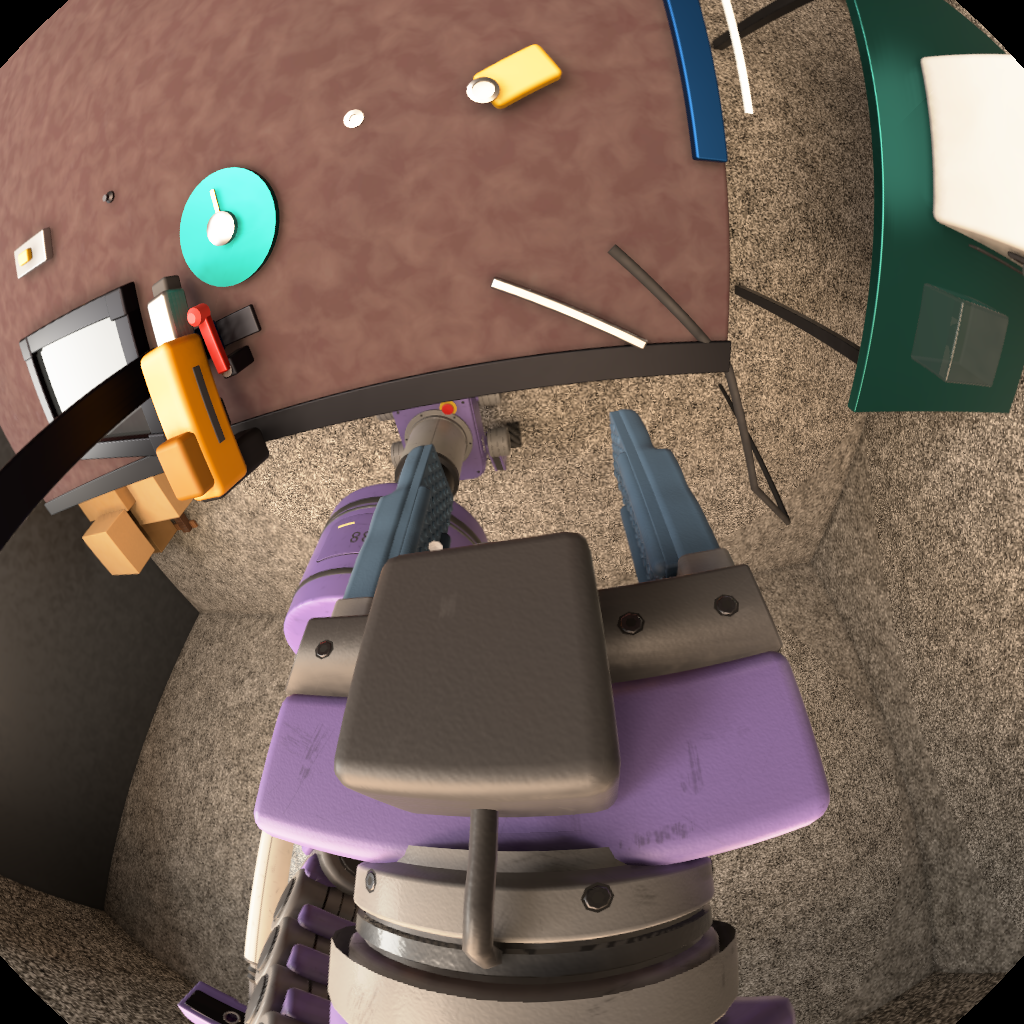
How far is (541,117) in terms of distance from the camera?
1.036 feet

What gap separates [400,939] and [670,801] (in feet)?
0.134

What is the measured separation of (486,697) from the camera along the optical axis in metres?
0.040

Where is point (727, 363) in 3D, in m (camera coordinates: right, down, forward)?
(0.314, -0.216, 0.511)

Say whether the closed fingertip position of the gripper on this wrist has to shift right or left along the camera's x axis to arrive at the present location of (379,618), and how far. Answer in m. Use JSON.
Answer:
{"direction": "left", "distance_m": 0.023}

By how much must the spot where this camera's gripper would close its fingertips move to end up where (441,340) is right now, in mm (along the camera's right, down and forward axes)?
(-101, -211, 357)

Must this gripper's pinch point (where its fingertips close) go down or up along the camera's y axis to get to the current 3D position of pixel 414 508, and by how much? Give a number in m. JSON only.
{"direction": "down", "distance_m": 0.020}

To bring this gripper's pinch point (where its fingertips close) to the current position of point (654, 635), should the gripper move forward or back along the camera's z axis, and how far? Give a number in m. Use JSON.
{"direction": "back", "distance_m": 0.093}

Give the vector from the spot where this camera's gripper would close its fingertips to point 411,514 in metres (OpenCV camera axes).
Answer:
(-0.036, 0.022, -0.035)

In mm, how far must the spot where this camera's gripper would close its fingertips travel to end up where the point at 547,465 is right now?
1530

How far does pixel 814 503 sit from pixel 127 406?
8.563 feet

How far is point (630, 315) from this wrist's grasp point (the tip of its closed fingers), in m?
0.434

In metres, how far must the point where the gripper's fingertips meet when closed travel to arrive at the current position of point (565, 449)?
1.494

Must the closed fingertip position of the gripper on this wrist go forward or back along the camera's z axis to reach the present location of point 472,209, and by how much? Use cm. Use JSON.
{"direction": "forward", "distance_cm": 24.1}

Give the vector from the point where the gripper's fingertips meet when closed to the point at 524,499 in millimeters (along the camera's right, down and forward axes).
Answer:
(49, -33, 1634)

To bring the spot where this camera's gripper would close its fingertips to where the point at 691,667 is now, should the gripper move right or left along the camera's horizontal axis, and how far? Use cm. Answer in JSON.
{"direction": "right", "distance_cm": 2.3}

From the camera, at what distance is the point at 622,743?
5.1cm

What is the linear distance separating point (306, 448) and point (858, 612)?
2.862 meters

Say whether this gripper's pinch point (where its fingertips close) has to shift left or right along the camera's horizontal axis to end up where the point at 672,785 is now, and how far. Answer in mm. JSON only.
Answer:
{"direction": "right", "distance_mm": 16}

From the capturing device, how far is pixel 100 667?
1531 mm
